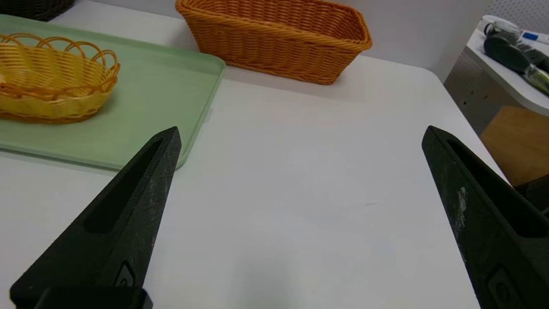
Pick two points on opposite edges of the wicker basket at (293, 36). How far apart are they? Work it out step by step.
True size ≈ 25.8 cm
Edges: (179, 12), (361, 51)
Apparent size = √((361 − 179)² + (51 − 12)²) = 186 px
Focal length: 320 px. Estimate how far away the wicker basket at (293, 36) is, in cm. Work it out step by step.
Depth = focal length × true size ÷ apparent size = 320 × 25.8 ÷ 186 = 44.4 cm
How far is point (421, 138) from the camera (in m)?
0.445
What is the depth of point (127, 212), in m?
0.078
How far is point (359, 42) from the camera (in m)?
0.444
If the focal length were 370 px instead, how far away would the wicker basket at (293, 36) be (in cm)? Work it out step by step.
Depth = focal length × true size ÷ apparent size = 370 × 25.8 ÷ 186 = 51.3 cm
